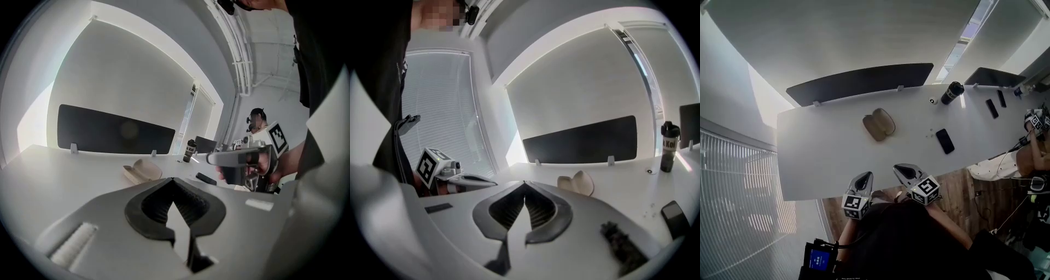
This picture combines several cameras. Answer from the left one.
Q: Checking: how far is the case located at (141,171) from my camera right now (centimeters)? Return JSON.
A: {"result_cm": 39.7}
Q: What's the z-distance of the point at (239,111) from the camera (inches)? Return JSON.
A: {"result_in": 89.8}
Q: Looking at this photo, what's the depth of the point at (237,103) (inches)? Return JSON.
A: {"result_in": 85.2}
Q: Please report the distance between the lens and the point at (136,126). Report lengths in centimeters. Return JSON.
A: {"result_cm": 49.1}
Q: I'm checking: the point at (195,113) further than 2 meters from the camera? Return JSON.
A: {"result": false}
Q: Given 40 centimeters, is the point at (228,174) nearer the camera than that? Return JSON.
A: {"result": true}
